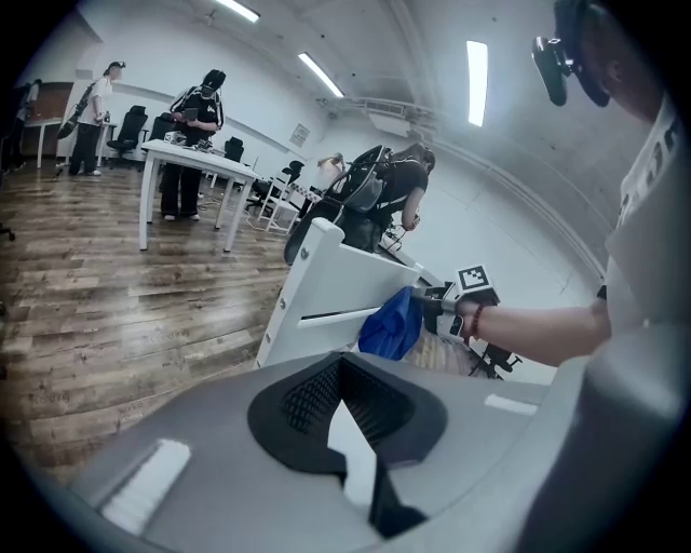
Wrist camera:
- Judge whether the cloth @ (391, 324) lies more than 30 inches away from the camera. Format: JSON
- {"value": false}
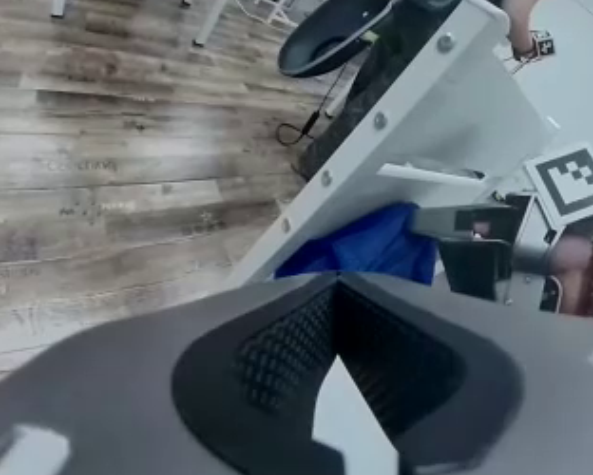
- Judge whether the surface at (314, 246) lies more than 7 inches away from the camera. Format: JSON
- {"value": true}
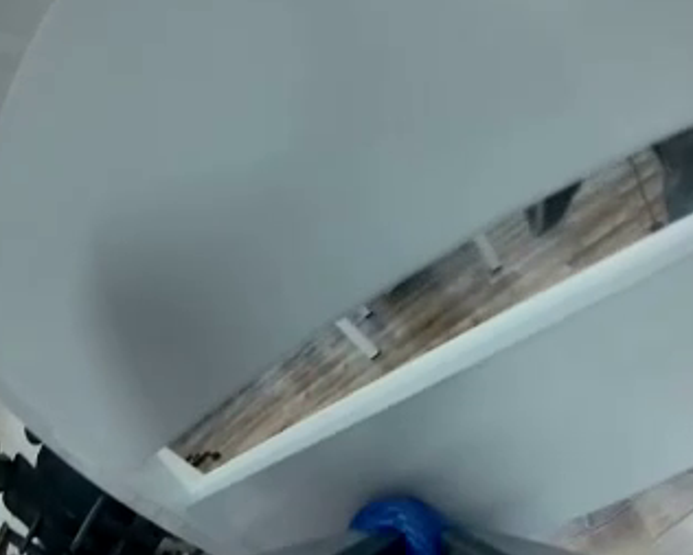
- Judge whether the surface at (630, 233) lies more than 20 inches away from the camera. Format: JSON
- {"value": true}
